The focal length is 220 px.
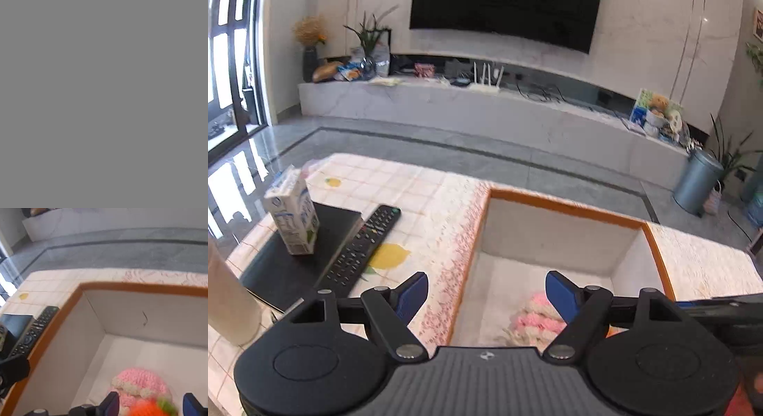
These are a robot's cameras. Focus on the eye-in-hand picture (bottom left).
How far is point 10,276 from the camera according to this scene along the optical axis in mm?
1974

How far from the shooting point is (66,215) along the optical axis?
1.924 metres

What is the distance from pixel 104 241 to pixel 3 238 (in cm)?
136.6

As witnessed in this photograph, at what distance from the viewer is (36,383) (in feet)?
0.809

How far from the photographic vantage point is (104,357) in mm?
336

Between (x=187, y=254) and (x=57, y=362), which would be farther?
(x=187, y=254)

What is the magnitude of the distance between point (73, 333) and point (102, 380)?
80 millimetres

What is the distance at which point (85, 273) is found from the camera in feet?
1.860

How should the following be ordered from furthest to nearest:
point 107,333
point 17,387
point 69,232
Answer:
point 69,232, point 107,333, point 17,387

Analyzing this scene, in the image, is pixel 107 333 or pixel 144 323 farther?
pixel 107 333

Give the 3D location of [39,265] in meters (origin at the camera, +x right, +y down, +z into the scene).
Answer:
(-0.577, -0.414, 1.844)

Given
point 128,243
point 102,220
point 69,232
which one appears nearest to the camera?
point 128,243

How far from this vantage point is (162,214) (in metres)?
1.481

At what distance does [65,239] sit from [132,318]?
6.355ft

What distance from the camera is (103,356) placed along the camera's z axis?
0.339 meters

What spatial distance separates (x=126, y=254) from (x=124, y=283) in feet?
3.971

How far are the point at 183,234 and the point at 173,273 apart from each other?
1.138 meters

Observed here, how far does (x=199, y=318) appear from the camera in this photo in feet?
0.827

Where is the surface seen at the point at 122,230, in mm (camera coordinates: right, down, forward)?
(131, -690, 1751)

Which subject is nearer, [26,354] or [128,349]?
[128,349]

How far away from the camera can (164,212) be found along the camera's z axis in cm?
146.2

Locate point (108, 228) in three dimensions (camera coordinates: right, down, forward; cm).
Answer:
(0.7, -73.4, 181.8)

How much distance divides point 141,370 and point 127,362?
0.153 feet
